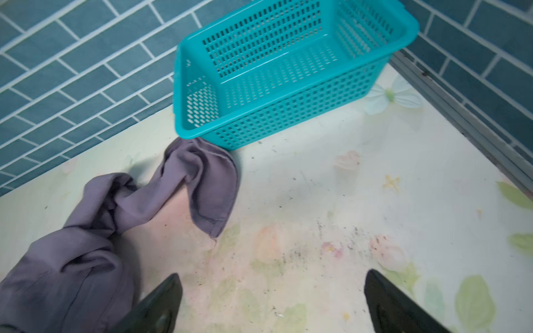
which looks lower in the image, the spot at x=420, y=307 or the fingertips The spot at x=420, y=307.
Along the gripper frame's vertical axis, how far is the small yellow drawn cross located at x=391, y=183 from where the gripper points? Down 2 inches.
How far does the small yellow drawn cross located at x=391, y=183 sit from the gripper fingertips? 10 inches.
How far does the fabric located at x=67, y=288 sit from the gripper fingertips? 14 inches.
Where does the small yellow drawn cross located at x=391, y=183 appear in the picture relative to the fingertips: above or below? Above.
